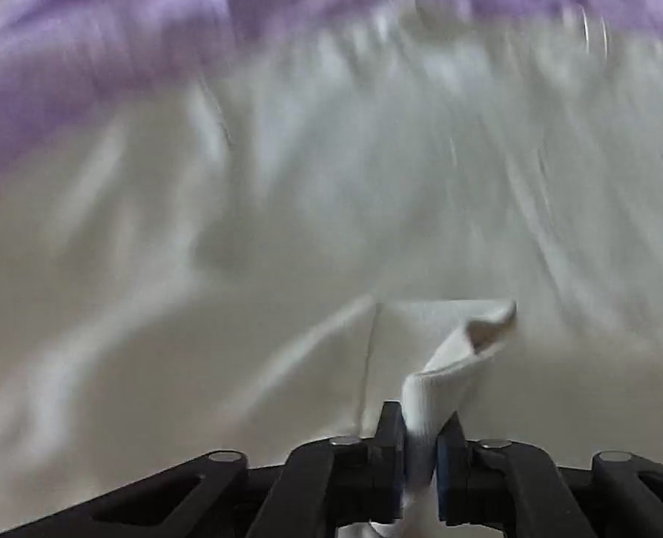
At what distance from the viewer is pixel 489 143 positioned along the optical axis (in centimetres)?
31.5

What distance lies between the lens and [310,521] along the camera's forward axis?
74mm

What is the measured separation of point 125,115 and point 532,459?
0.327 metres

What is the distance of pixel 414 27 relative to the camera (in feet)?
1.346

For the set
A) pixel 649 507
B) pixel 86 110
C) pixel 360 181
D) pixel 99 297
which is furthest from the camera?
pixel 86 110

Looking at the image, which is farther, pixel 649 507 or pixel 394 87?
pixel 394 87

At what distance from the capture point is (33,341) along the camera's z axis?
0.752ft

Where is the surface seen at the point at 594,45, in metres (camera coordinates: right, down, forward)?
(0.217, -0.195, 0.407)

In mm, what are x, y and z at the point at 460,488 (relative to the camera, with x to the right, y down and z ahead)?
(23, 40, 93)

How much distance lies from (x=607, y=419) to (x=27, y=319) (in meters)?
0.262

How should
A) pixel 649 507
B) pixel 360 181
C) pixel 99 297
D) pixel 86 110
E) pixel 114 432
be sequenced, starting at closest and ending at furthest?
1. pixel 649 507
2. pixel 114 432
3. pixel 99 297
4. pixel 360 181
5. pixel 86 110

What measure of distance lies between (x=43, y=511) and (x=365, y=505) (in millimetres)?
147

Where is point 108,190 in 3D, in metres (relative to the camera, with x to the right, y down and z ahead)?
(-0.128, -0.044, 0.295)

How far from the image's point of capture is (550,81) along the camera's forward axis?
365 millimetres

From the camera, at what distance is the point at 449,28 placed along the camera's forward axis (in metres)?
0.412

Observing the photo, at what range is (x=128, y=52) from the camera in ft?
1.193

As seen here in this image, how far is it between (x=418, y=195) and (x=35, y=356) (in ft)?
0.673

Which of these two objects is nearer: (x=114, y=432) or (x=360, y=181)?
(x=114, y=432)

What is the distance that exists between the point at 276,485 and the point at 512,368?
152 millimetres

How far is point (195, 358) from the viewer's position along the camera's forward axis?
215 millimetres

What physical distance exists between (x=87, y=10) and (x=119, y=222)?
255 millimetres

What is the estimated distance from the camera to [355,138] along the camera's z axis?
315 mm
